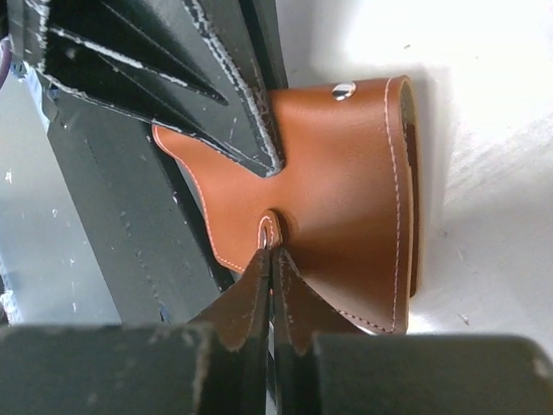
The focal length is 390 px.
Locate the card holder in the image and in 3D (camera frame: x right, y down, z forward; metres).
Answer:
(344,186), at (0.022, -0.007, 0.128)

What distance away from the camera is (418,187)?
0.13 m

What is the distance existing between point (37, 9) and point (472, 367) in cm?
11.4

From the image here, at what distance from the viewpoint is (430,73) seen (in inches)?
4.77

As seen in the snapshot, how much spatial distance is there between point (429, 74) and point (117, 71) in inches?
3.78

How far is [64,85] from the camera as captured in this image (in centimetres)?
12.0

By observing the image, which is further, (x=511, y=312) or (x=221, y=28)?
(x=511, y=312)

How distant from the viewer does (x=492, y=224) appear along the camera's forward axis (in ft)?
0.39

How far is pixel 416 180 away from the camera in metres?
0.13

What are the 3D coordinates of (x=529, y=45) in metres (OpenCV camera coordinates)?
(0.067, -0.043, 0.104)

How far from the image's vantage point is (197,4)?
0.09m

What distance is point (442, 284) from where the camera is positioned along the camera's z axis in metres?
0.13

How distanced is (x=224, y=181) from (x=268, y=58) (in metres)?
0.06

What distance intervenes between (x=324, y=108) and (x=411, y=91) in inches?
1.01

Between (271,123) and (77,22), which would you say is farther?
(271,123)

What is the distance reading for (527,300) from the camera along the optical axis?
118 millimetres

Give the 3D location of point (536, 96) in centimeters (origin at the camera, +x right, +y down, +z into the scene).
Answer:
(6.9, -3.0, 10.5)
